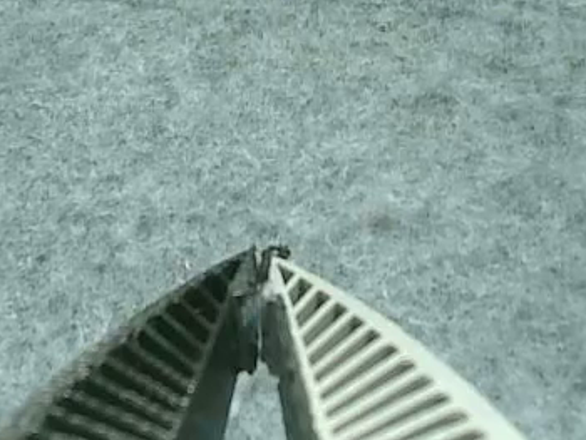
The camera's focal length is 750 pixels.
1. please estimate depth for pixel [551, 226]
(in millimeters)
The range from the camera to pixel [551, 226] is 164 mm.
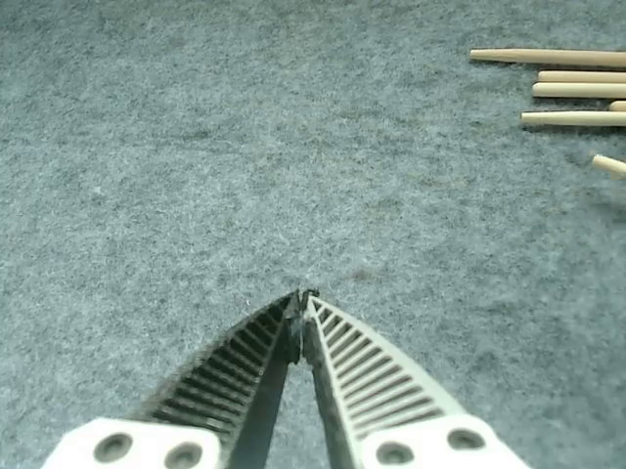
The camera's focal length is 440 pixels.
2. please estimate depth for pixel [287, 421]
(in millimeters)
The range from the camera to pixel [287, 421] is 155 mm.
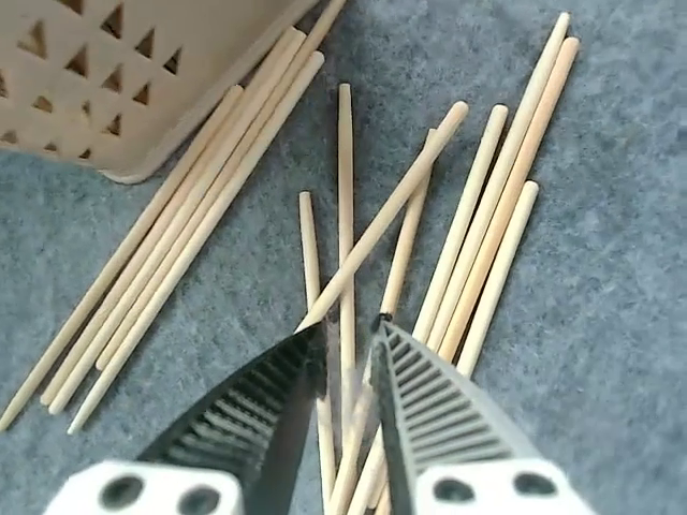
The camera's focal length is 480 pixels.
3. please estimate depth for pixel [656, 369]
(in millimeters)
The range from the camera to pixel [656, 369] is 165 mm.
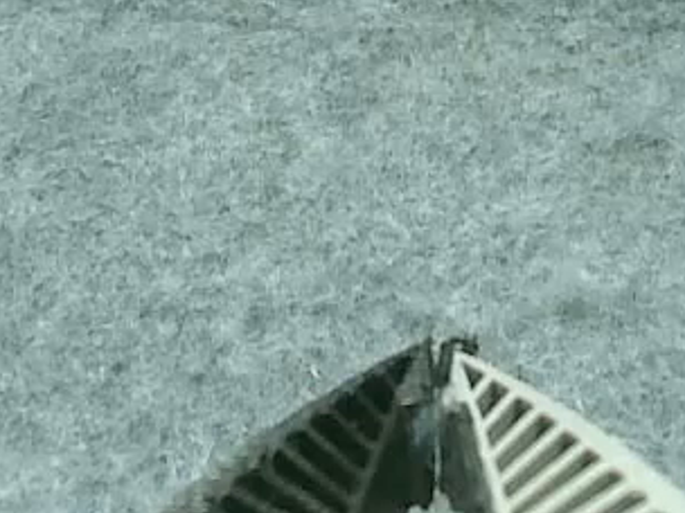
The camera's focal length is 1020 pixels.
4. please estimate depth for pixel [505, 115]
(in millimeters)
The range from the camera to pixel [505, 115] is 185 mm.
